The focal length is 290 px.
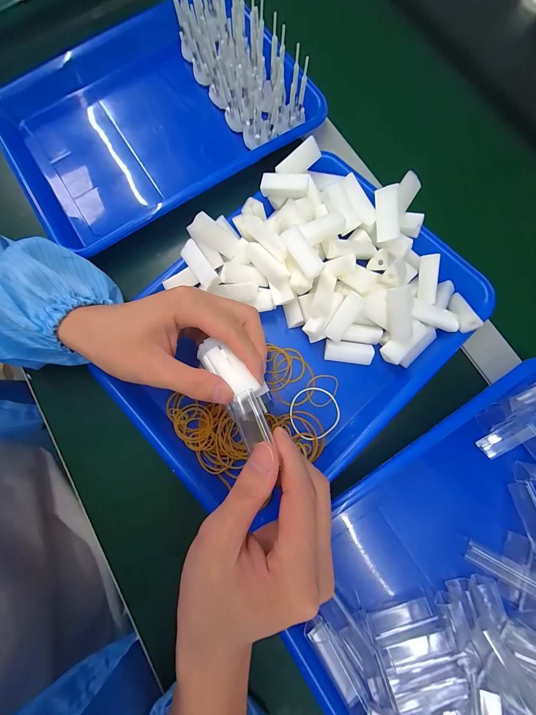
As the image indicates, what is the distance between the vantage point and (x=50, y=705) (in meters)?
0.184

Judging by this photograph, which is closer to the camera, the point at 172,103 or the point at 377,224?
the point at 377,224

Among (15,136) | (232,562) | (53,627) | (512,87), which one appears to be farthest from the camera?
(512,87)

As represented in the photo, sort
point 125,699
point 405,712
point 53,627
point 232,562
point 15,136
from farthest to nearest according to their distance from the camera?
1. point 15,136
2. point 53,627
3. point 125,699
4. point 405,712
5. point 232,562

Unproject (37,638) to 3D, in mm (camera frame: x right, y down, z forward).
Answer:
(-191, 233, 239)

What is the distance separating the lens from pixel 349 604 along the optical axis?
0.823ft

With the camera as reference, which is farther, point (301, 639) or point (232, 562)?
point (301, 639)

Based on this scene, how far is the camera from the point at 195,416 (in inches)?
10.88

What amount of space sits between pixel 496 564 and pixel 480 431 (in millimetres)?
108

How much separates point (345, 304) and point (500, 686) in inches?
11.87

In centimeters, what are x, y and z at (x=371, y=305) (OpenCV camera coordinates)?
(9.3, -4.7, 25.6)

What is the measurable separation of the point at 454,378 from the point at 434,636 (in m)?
0.219

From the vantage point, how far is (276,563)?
0.145 meters

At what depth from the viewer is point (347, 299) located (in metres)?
0.256

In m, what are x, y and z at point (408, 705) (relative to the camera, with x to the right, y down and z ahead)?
(0.103, 0.255, 0.211)

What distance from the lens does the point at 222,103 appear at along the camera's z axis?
349mm

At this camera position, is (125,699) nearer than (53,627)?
Yes

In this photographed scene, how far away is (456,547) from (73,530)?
0.412 m

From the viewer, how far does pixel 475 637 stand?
219 mm

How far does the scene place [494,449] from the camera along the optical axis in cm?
25.9

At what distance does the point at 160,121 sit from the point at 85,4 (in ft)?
0.698

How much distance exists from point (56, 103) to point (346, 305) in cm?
44.0

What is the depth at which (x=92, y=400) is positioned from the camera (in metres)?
0.339
